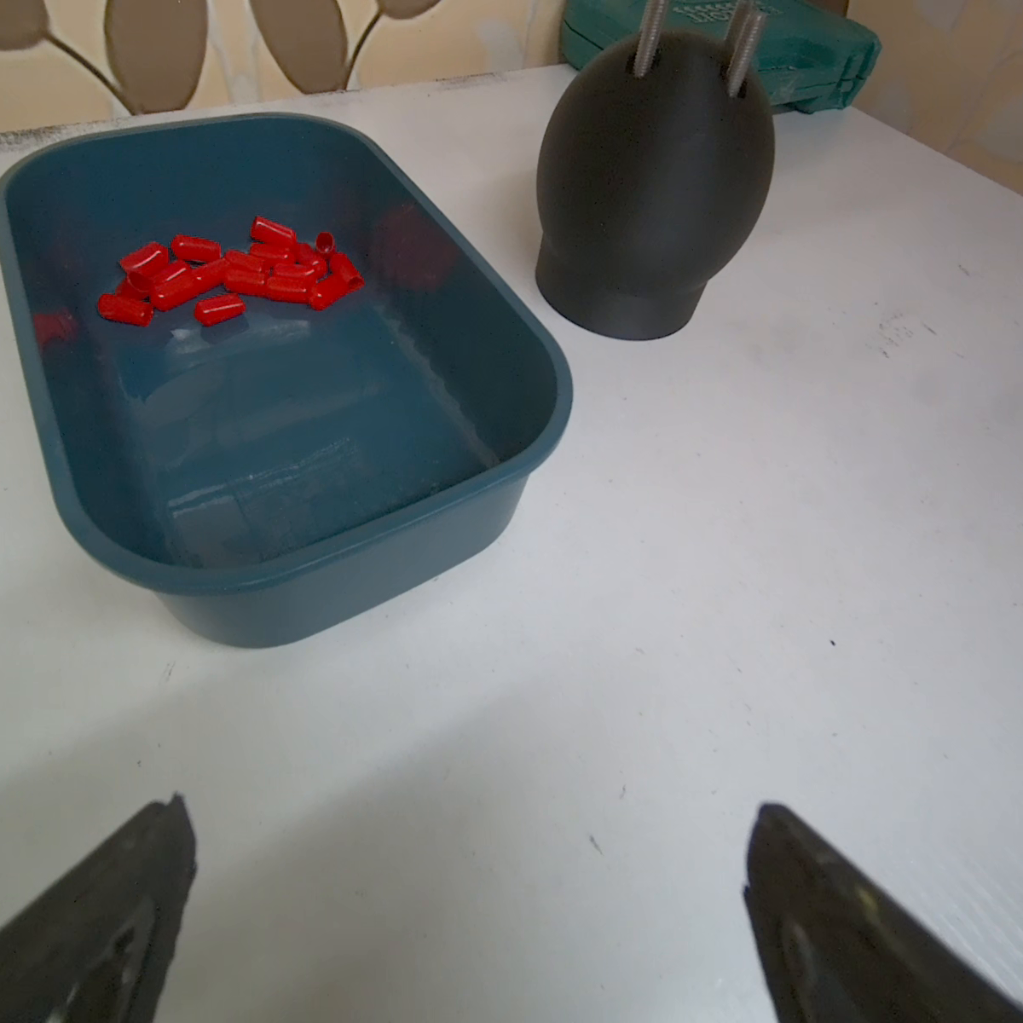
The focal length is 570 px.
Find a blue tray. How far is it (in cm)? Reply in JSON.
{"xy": [285, 459], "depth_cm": 24.9}
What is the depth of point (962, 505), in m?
0.28
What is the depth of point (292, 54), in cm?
45.6
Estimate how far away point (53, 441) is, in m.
0.16
